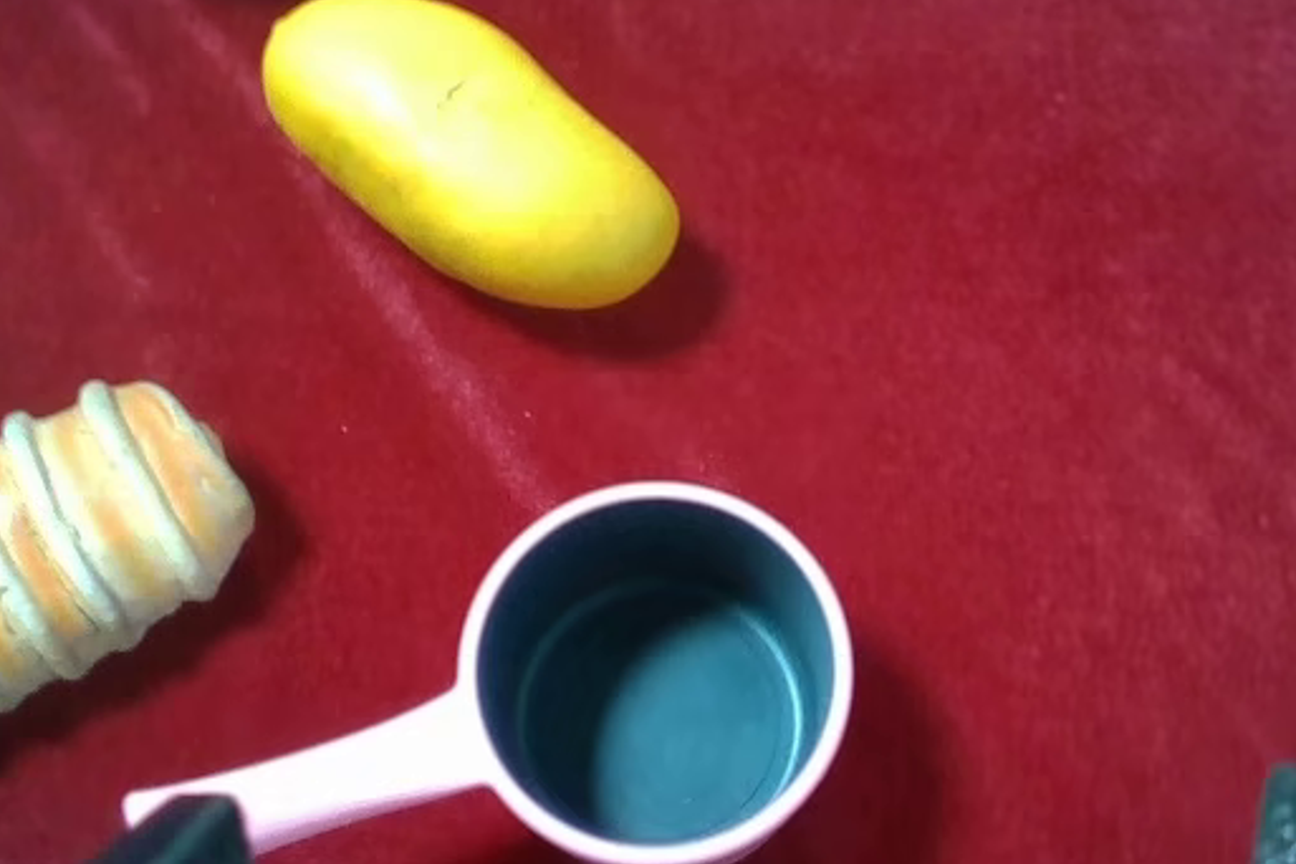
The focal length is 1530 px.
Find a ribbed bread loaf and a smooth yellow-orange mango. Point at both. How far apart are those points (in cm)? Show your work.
Ribbed bread loaf: pixel (51, 539), depth ≈ 36.8 cm
Smooth yellow-orange mango: pixel (410, 102), depth ≈ 39.5 cm
Offset in the image plane ≈ 13.6 cm
Depth offset = 39.5 - 36.8 = 2.7 cm
Distance = √(offset in the image plane² + depth offset²) = √(13.6² + 2.7²) = 13.9 cm
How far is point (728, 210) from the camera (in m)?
0.450
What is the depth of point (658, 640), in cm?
39.8
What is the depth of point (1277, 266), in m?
0.448
